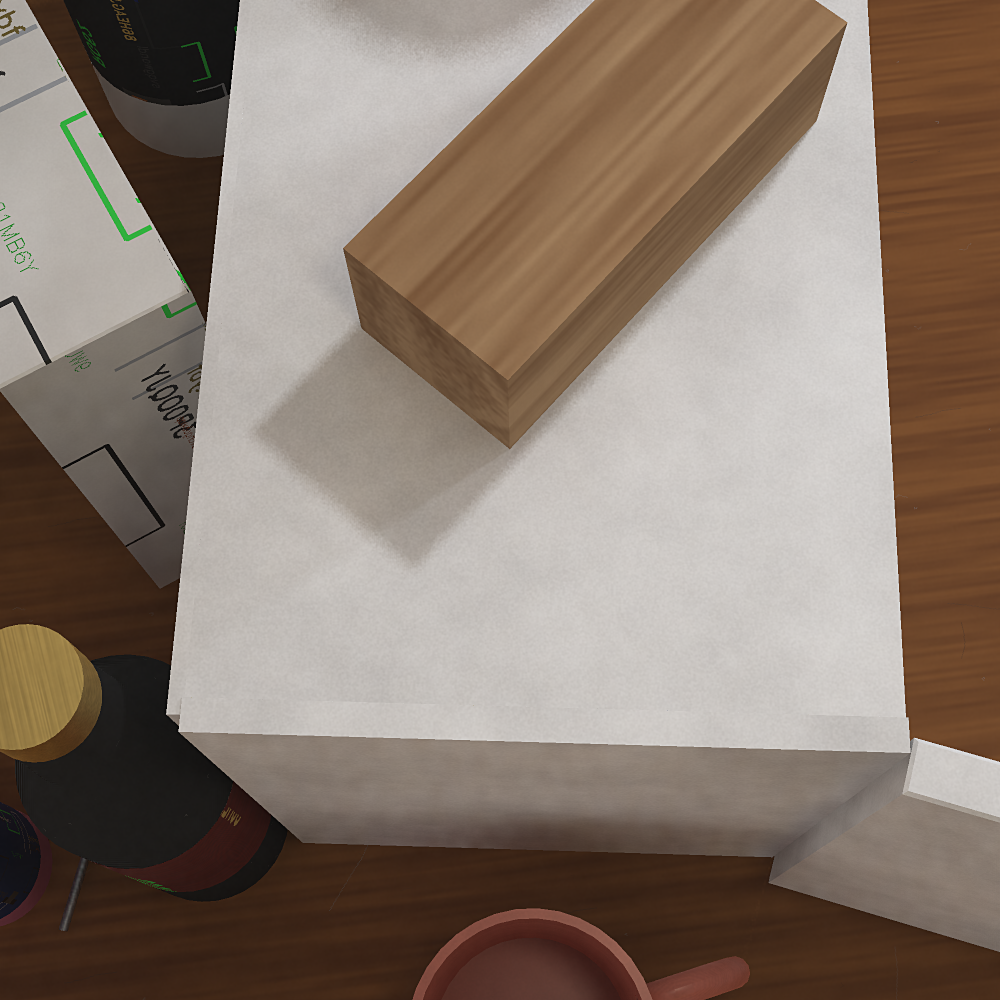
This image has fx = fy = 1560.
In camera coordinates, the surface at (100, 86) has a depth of 27.2 inches.
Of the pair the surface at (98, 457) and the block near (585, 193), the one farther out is the surface at (98, 457).
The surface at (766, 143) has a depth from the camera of 15.7 inches.
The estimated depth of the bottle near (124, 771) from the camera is 16.3 inches.
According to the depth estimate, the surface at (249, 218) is 16.5 inches from the camera.
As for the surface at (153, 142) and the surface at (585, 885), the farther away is the surface at (153, 142).
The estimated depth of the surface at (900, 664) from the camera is 14.8 inches.
